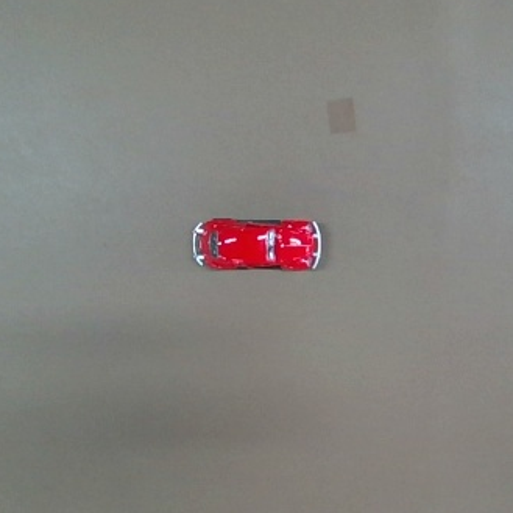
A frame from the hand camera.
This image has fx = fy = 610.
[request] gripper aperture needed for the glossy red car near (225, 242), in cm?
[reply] 4.2 cm.
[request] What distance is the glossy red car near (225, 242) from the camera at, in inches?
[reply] 21.5 in.
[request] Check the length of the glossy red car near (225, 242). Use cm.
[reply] 11.8 cm.
